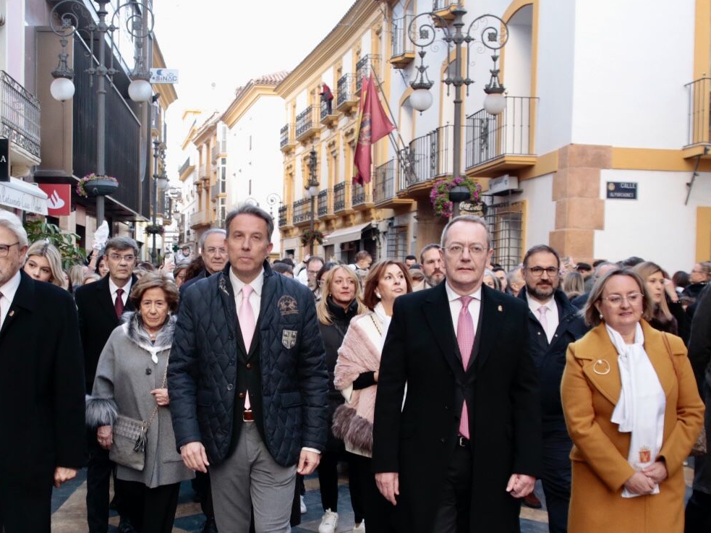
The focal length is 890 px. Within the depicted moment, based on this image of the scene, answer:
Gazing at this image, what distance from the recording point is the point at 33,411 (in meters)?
3.57

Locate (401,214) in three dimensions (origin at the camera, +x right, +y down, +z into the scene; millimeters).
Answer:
(1463, -1678, 29696)

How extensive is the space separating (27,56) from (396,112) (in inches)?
516

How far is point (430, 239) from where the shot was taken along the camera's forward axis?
27340mm

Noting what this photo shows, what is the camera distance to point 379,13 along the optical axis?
32.4 m

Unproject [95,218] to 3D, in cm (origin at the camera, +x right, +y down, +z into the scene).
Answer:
(-1002, -188, 3355)

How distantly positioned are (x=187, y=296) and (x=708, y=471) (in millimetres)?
2838

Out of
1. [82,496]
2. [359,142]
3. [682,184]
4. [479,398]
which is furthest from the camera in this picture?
[359,142]

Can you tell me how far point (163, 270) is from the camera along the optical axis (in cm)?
576

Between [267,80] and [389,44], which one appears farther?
[267,80]

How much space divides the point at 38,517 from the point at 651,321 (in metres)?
3.82

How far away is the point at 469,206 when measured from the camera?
51.0 feet

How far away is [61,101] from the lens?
23.5 m

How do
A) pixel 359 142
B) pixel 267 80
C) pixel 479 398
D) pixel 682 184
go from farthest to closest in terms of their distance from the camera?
pixel 267 80 → pixel 359 142 → pixel 682 184 → pixel 479 398

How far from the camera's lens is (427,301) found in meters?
3.81

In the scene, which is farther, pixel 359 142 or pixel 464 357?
pixel 359 142

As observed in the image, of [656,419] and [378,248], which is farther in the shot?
[378,248]

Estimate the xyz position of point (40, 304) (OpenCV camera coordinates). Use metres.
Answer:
(-1.35, 0.16, 3.68)

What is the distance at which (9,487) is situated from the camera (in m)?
3.48

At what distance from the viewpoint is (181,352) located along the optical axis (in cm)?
394

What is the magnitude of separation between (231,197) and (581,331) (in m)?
65.9

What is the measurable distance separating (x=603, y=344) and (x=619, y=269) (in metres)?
0.38

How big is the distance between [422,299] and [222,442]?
1.06 metres
